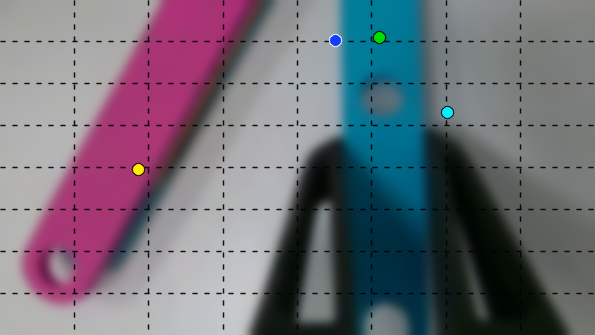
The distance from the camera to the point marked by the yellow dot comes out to 13.4 cm.
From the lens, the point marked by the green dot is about 12.4 cm away.
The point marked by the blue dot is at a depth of 13.6 cm.
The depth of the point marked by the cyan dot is 13.0 cm.
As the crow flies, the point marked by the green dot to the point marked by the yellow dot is 6.5 cm.
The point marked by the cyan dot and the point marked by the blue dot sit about 3.3 cm from each other.
